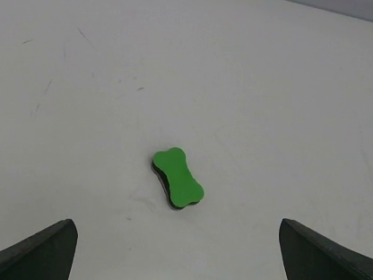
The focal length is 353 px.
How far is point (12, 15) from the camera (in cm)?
47.9
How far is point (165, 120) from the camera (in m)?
0.456
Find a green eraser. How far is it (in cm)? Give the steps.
Pixel: (178, 178)
Endpoints: (165, 151), (190, 205)
Span in pixels = sqrt((190 - 165)^2 + (205 - 151)^2) = 60 px
Real span ≈ 7.1 cm
Distance from the camera = focal length * real span / span in pixels = 353 * 7.1 / 60 = 41.8 cm
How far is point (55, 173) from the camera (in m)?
0.394
